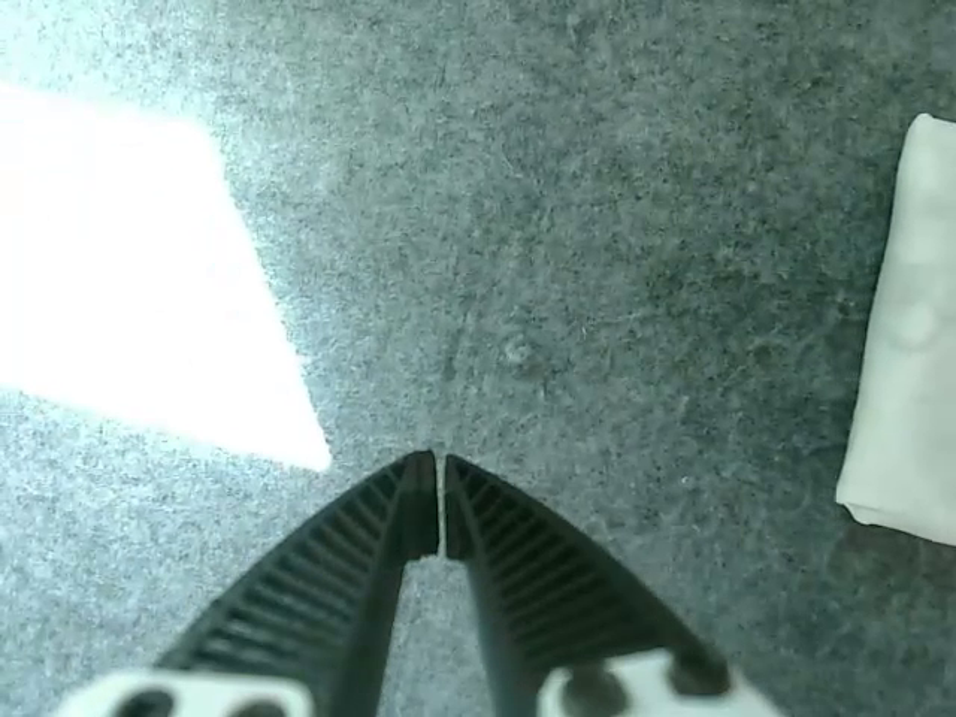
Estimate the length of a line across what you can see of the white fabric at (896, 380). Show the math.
Actual size ≈ 12.7 cm
Edge pixels: (896, 182), (896, 528)
Size in the image = 528 − 182 = 346 px
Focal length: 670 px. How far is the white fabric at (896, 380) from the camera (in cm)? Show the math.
Distance = focal length × actual size ÷ size in the image = 670 × 12.7 ÷ 346 = 24.6 cm
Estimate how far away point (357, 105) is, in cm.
27.4
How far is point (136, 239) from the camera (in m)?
0.28
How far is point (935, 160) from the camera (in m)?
0.24
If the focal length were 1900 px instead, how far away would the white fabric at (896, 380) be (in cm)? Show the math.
Distance = focal length × actual size ÷ size in the image = 1900 × 12.7 ÷ 346 = 69.7 cm
